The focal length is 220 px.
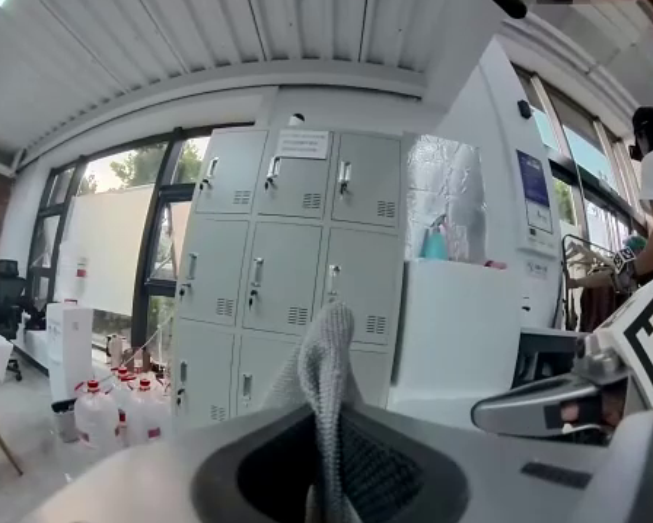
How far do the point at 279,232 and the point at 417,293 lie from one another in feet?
1.875

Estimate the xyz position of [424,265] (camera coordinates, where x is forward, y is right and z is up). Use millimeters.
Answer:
(787, 366, -9)

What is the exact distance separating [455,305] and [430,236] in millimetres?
315

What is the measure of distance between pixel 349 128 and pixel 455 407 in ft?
4.090

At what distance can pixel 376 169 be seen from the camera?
0.913 meters

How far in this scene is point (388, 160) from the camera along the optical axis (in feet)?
3.032

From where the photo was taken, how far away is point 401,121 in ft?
5.117

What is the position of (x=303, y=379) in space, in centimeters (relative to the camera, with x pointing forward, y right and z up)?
(9.3, -1.1, -5.5)

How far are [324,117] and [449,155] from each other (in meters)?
0.980

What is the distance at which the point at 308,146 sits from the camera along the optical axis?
930 millimetres

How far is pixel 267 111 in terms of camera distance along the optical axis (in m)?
1.552

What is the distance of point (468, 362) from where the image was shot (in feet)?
2.331

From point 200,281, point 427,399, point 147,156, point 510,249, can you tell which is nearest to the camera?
point 427,399

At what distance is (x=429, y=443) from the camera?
5.3 cm

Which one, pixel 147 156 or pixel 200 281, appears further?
pixel 147 156

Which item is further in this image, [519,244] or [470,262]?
[519,244]

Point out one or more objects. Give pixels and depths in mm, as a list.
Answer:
- grey knitted cloth (331, 408): 84 mm

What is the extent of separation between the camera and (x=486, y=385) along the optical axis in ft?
2.259
